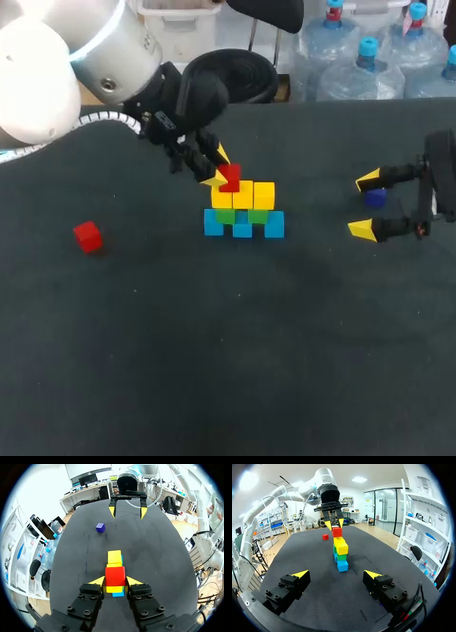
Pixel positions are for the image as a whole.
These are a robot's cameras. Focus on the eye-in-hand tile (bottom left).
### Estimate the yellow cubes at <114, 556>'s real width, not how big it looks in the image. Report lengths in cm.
3.0 cm

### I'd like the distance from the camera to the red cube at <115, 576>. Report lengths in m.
0.107 m

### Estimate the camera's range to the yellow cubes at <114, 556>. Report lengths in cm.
16.5 cm

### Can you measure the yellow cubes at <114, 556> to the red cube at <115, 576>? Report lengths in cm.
6.3 cm

